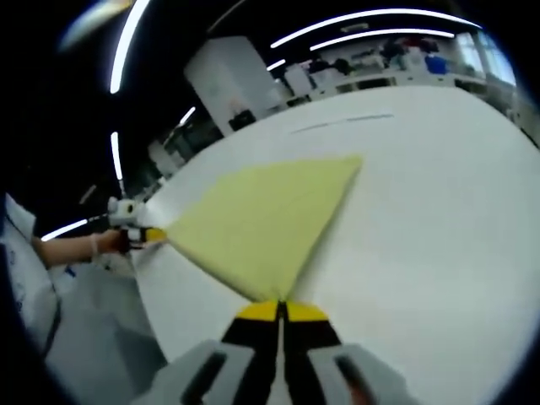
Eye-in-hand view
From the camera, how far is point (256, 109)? 2490 mm.
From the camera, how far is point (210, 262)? 212 mm.
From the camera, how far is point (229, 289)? 167 mm.
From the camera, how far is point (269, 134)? 633 mm.
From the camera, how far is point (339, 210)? 176 mm.
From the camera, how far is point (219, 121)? 2834 mm.
